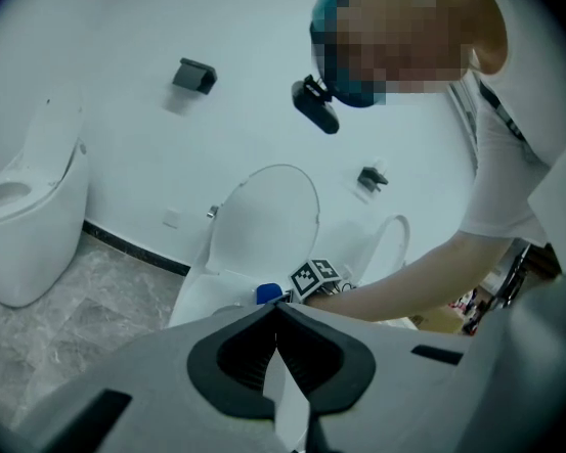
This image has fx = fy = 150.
**Depth reading at pixel <188, 186>?
A) 313 mm B) 146 mm C) 671 mm D) 68 mm**
C

**Could you estimate how much farther pixel <295, 191> is from the camera than pixel <236, 300>?
A) 199 mm B) 56 mm C) 30 mm D) 106 mm**
D

**What is the depth value of pixel <139, 197>?
A) 1254 mm B) 2571 mm C) 612 mm**
C

**Of pixel <339, 221> and pixel <273, 236>, which has the smaller depth?
A) pixel <273, 236> B) pixel <339, 221>**
A

**Determine the distance from pixel <139, 197> to pixel <188, 186>.
A) 3127 mm B) 295 mm C) 647 mm D) 1423 mm**
B

**Based on this photo, what's the distance between pixel <339, 221> and pixel <273, 236>?
A) 312 mm B) 601 mm**
B

**Now find how far pixel <295, 191> is from pixel <141, 152>.
A) 519 mm B) 231 mm C) 778 mm D) 346 mm**
C

**Less than 240 mm from the camera: is that where pixel <141, 152> is?
A) Yes B) No**
B

